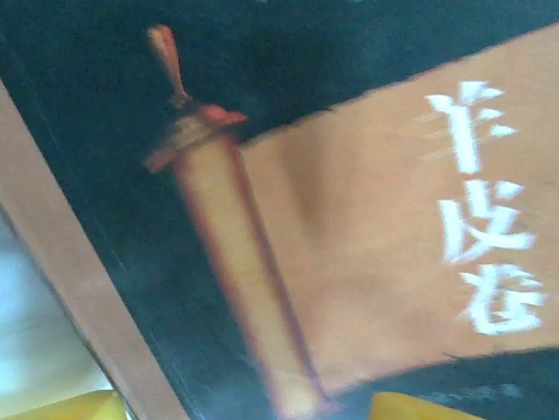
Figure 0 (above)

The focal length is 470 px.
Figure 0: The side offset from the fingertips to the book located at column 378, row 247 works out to 1.0 in right.
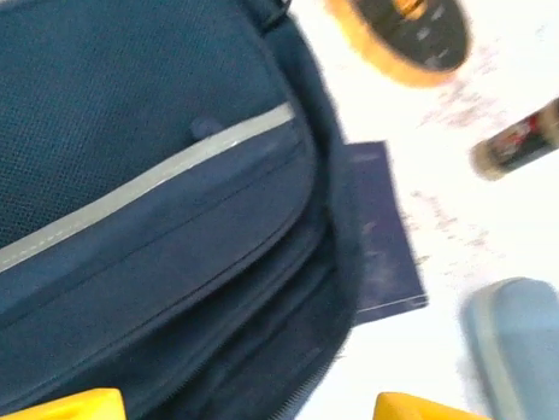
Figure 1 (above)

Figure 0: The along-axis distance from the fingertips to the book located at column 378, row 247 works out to 0.7 in.
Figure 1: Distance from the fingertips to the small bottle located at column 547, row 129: 15.6 in.
